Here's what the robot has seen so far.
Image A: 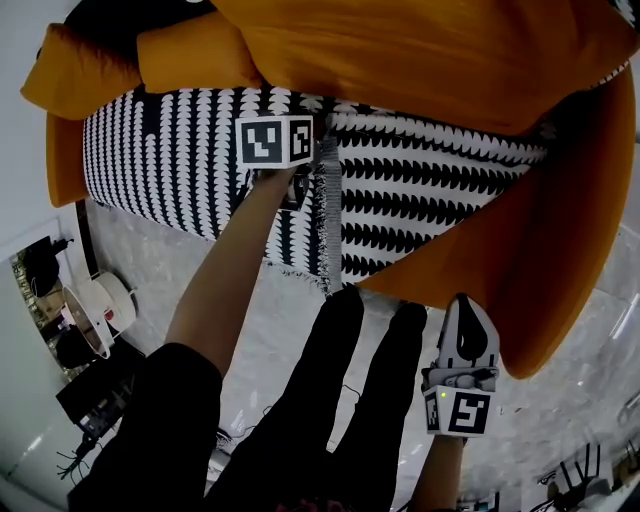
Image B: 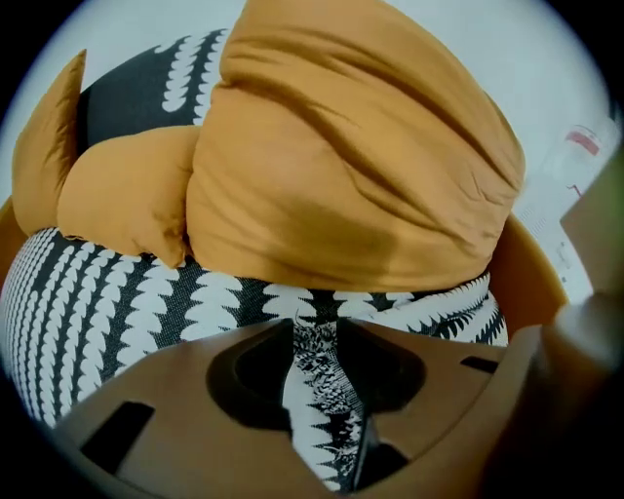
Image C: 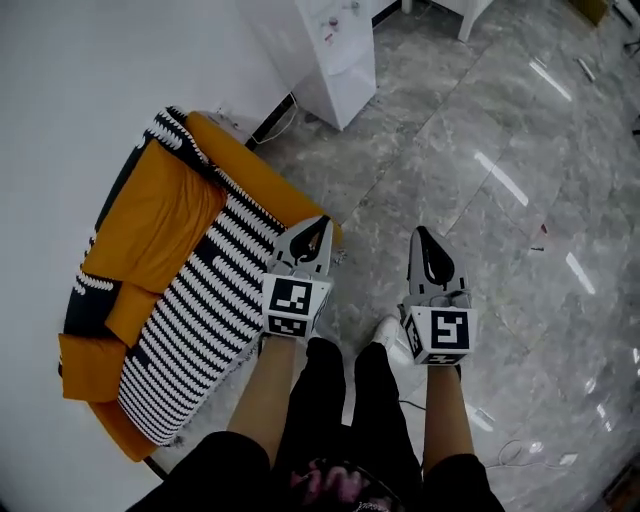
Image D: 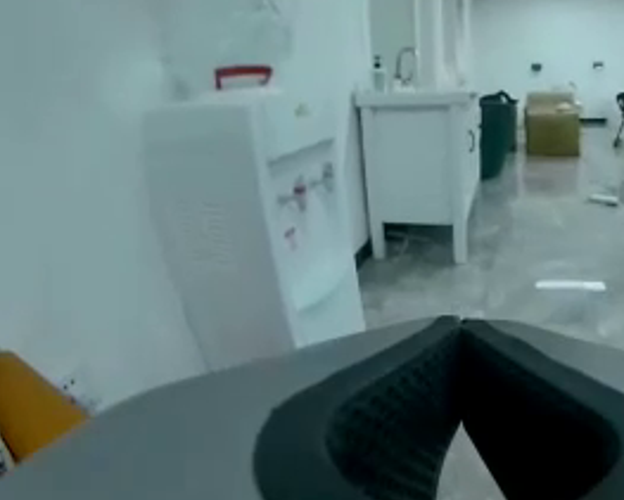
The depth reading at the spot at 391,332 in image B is six centimetres.
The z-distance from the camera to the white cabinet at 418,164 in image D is one hundred forty-eight centimetres.
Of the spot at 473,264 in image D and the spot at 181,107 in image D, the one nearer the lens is the spot at 181,107 in image D.
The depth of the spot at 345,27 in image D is one hundred thirty-one centimetres.
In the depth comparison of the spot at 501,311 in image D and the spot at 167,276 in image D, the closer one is the spot at 167,276 in image D.
